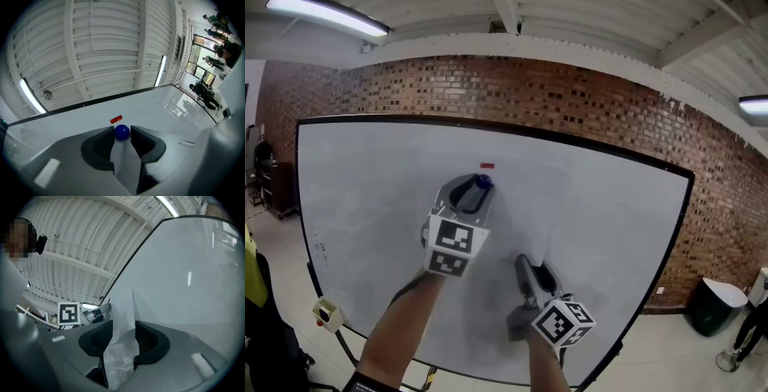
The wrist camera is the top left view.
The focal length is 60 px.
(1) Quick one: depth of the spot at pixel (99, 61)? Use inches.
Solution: 40.6 inches
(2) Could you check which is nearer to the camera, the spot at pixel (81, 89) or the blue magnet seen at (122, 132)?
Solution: The blue magnet seen at (122, 132)
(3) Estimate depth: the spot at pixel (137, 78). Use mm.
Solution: 1624 millimeters
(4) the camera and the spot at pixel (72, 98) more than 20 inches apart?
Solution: Yes
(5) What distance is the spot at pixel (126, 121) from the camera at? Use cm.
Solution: 11.7 centimeters
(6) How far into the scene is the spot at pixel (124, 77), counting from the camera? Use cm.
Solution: 153.9 centimeters
